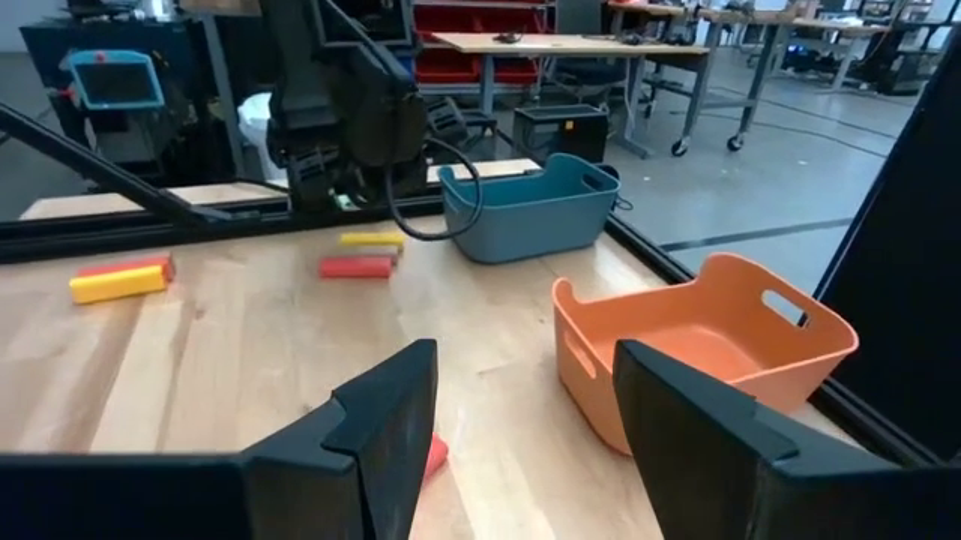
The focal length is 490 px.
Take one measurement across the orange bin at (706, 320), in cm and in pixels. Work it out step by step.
True size ≈ 21.6 cm
Edge pixels: (559, 372), (849, 324)
Size in the image = √((849 - 559)² + (372 - 324)²) = 294 px
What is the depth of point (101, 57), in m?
1.964
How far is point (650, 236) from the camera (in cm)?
250.4
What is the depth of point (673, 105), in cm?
452.0
